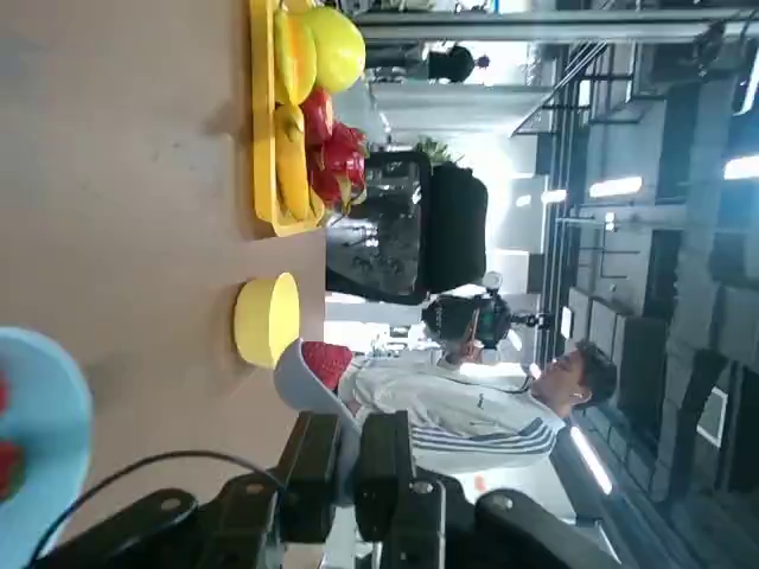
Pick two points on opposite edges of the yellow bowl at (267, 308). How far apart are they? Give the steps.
True size ≈ 9.8 cm
Opposite edges: (266, 279), (266, 366)
Size in the image = 366 - 279 = 87 px
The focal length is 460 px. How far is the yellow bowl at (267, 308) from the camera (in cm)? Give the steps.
Distance = focal length * true size / size in the image = 460 * 9.8 / 87 = 51.8 cm
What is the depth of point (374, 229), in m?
1.50
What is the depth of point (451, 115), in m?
6.46
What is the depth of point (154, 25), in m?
0.35
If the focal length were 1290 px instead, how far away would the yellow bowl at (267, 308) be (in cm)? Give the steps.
Distance = focal length * true size / size in the image = 1290 * 9.8 / 87 = 145.3 cm
